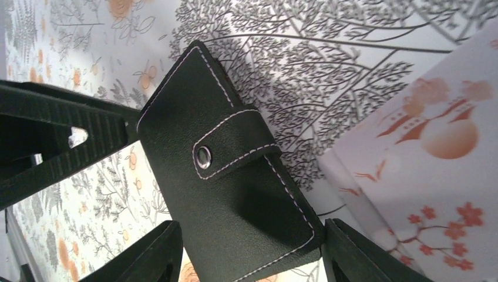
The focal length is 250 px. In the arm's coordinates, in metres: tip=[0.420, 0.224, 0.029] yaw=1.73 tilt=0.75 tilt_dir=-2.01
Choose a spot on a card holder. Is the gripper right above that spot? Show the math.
Card holder: at (239, 207)
Where the gripper would land: (261, 229)
Offset right in the picture ≈ -0.010 m
Offset up in the picture ≈ 0.007 m
Picture right, in the arm's axes = (cos(yaw), sin(yaw)) = (cos(1.73), sin(1.73)) = (-0.159, 0.987)
Picture up, in the arm's axes = (-sin(yaw), cos(yaw)) = (-0.987, -0.159)
Move = offset right × picture right + offset up × picture up = -0.010 × (-0.159, 0.987) + 0.007 × (-0.987, -0.159) = (-0.005, -0.011) m
New position = tip + move = (0.420, 0.224) + (-0.005, -0.011) = (0.415, 0.213) m
Distance to move = √((-0.005)² + (-0.011)²) = 0.012 m
Lined up (within 0.02 m)? 0.012 < 0.02, so yes
